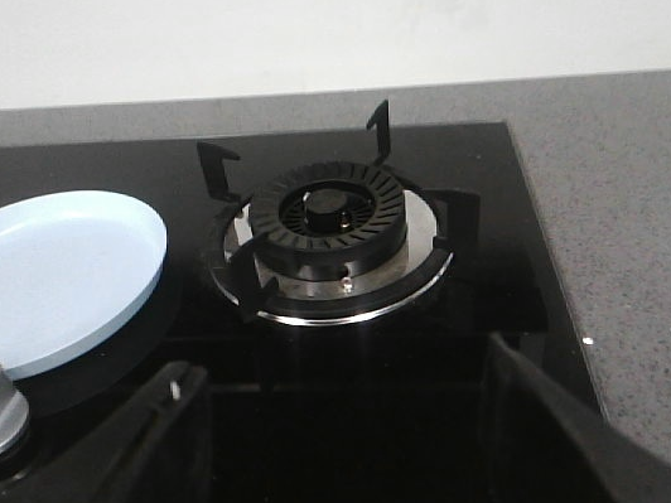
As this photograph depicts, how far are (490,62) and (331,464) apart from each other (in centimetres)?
48.7

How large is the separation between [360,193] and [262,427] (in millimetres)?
192

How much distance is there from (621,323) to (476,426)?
4.76 inches

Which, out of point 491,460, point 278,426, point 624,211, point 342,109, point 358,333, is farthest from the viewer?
point 342,109

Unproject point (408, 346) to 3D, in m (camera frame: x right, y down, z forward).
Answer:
(0.042, 0.055, 0.363)

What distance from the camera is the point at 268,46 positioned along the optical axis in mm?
650

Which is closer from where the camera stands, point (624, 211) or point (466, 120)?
point (624, 211)

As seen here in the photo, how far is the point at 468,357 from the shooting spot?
35.2 cm

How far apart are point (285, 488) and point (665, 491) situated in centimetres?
25.2

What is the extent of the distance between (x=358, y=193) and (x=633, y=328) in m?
0.199

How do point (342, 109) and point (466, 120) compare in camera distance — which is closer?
point (466, 120)

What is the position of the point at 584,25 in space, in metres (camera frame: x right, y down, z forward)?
(0.249, -0.226, 0.621)

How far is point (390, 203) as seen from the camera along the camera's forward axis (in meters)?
0.423

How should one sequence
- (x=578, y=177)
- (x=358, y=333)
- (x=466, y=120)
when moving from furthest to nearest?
(x=466, y=120) → (x=578, y=177) → (x=358, y=333)

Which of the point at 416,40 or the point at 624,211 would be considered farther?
the point at 416,40

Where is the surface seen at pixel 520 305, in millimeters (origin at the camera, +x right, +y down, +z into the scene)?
(112, 33, 380)

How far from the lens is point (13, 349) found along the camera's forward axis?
1.255 feet

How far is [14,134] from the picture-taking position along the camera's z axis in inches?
25.62

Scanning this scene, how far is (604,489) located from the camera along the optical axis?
0.072m

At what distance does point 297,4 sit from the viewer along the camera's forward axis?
2.039ft

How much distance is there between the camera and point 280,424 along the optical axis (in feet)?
1.078

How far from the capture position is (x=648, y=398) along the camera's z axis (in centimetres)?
32.9

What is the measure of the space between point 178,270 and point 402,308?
0.529 feet
